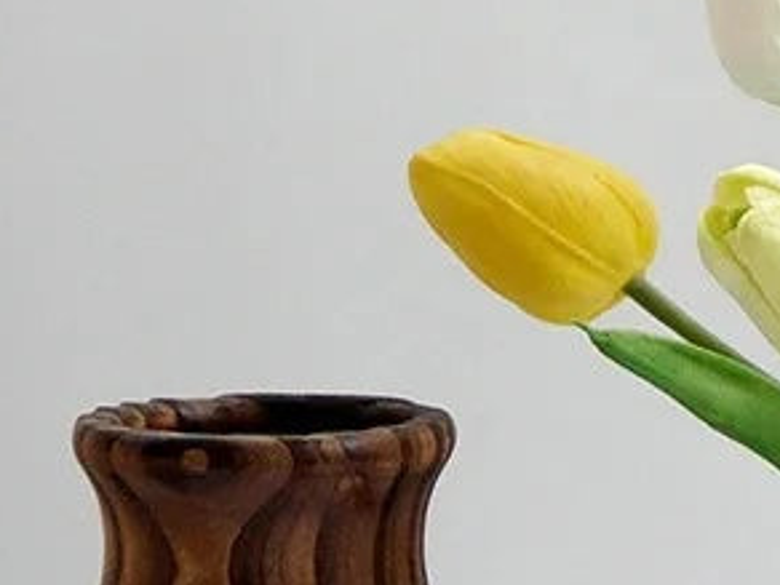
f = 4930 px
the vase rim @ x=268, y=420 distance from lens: 117.6 cm
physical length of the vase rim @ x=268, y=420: 8.8 cm
